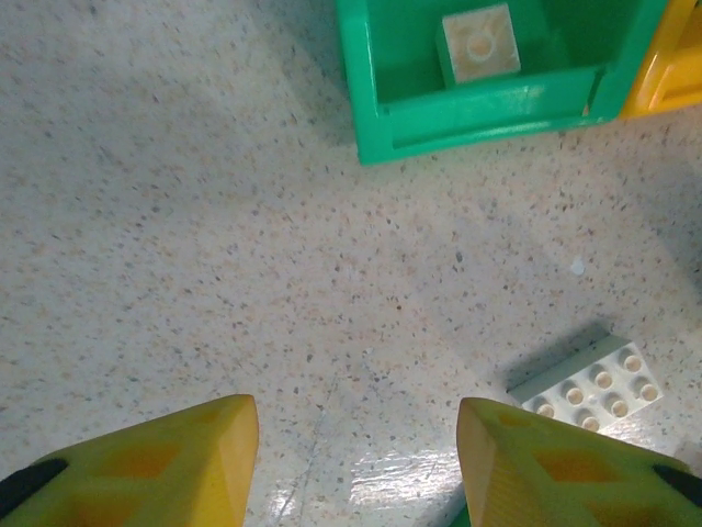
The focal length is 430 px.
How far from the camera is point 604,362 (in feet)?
0.68

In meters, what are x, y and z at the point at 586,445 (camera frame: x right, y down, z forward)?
(0.038, 0.029, 0.068)

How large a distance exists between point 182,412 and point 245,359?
15.0cm

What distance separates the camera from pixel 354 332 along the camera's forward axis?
22.6cm

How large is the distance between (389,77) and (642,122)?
137 millimetres

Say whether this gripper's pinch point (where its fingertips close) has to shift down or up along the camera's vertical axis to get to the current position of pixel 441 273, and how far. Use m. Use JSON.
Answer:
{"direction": "up", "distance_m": 0.028}

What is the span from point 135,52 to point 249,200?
0.10 meters

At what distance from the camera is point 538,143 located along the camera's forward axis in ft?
0.74

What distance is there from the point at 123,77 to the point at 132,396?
0.558ft

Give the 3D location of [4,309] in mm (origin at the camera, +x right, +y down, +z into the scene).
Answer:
(-185, 25, 226)

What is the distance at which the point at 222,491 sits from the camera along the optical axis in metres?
0.07

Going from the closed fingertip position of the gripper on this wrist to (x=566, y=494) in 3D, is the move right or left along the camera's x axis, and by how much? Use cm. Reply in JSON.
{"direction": "right", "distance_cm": 2.7}

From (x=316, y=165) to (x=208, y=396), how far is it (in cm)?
13.5

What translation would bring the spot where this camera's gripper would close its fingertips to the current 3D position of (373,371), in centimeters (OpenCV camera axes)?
(1.1, 2.3, 13.3)

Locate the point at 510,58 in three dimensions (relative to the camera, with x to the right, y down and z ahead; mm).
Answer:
(75, -96, 199)

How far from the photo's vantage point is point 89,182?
22.5 cm

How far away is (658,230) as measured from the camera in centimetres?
22.5

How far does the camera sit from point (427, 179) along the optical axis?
0.739 ft

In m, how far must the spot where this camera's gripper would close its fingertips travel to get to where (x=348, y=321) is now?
0.13

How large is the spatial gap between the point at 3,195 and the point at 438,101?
22.9 centimetres

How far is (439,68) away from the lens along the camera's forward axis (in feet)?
0.72

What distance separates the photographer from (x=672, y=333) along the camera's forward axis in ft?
0.74
